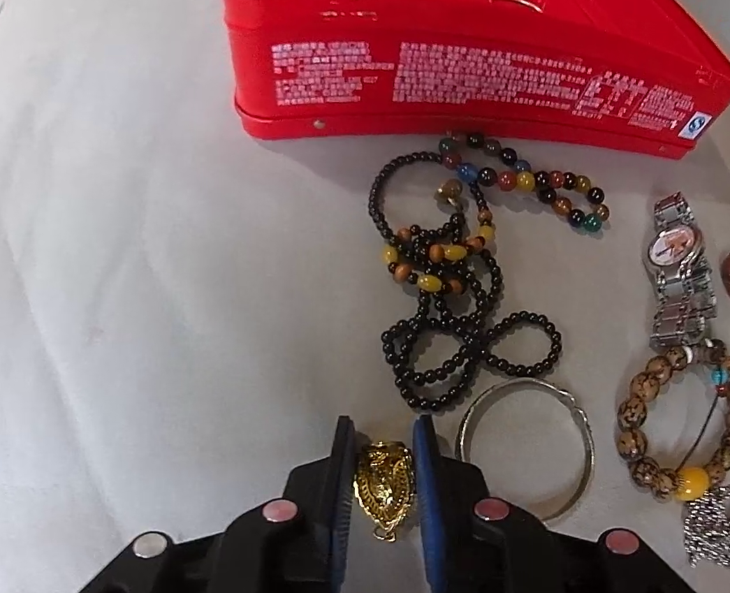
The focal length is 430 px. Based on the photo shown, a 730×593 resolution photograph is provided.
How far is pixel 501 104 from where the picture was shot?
0.521 feet

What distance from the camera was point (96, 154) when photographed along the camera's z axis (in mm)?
158

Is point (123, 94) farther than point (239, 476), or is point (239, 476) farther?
point (123, 94)

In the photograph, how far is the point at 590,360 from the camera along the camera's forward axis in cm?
14.1

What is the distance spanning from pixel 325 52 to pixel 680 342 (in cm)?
17.0

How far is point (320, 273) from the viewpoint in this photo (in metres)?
0.144

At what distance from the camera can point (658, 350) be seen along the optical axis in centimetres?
14.5

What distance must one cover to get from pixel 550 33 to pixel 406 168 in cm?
7.9

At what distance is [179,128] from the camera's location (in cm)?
16.6

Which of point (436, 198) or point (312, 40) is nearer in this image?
point (312, 40)

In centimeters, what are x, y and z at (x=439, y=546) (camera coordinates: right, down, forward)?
(1.4, 4.7, 7.1)

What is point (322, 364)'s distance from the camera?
13.2 cm

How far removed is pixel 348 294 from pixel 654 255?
13.4 cm

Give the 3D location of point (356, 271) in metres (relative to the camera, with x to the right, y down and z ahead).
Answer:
(-0.003, -0.009, 0.146)

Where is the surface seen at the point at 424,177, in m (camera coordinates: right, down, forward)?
(0.023, -0.048, 0.166)

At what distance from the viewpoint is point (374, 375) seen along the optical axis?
132mm

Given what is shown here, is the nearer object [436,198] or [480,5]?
[480,5]

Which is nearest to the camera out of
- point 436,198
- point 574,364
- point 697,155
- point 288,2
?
point 288,2

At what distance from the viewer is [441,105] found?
15.8 centimetres

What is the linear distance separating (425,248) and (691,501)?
14.5 cm

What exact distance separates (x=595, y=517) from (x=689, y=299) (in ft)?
0.309

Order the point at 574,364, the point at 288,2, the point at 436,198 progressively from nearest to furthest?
the point at 288,2 < the point at 574,364 < the point at 436,198

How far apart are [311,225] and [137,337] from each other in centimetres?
7.2
